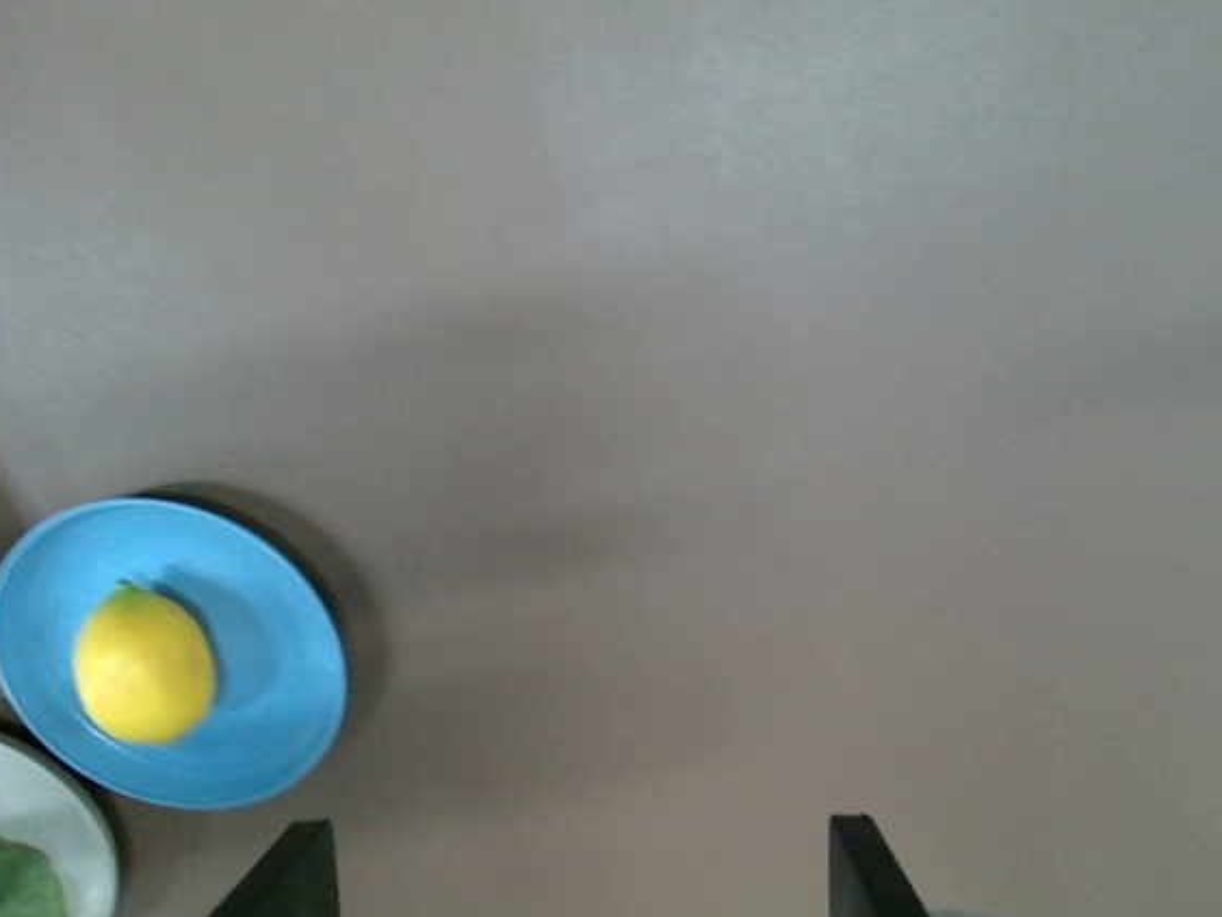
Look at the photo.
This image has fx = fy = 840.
Q: What is wider in real life, the blue plate at (271, 727) or the lemon at (141, 662)?
A) the blue plate
B) the lemon
A: A)
Q: How do I get the blue plate at (271, 727) to the location of the crinkled green lettuce leaf at (1, 887)? Answer in camera directions: left/right, up/down, forward/back.
A) 19.8cm right; 11.7cm up; 4.7cm forward
B) 19.8cm left; 11.7cm up; 4.7cm forward
C) 19.8cm right; 11.7cm down; 4.7cm forward
D) 19.8cm left; 11.7cm down; 4.7cm forward
A: D)
Q: Direction in the image for moving the lemon at (141, 662) to the crinkled green lettuce leaf at (1, 887)? Select up or down.
A) down
B) up
A: A)
Q: Move the lemon at (141, 662), not the camera: which way, horizontally, gets it centred in the image?
A) left
B) right
A: B)
